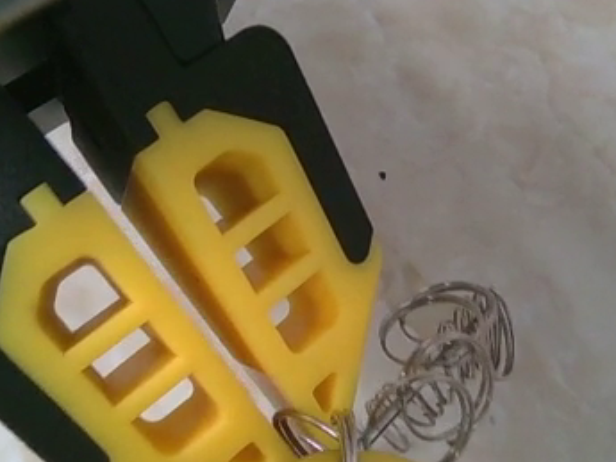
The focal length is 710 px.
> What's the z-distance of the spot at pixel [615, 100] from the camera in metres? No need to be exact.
About 0.34 m
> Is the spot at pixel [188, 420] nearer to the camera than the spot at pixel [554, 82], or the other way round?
The spot at pixel [188, 420]
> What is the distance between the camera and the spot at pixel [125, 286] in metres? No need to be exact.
About 0.09 m
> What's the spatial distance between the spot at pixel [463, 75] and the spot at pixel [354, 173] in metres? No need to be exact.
About 0.08 m
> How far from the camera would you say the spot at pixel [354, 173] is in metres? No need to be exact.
About 0.32 m
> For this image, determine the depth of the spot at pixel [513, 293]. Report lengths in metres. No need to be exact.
About 0.29 m
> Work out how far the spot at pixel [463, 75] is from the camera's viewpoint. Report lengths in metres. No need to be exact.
About 0.34 m
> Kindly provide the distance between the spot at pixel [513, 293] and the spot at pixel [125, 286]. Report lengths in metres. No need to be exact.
About 0.23 m
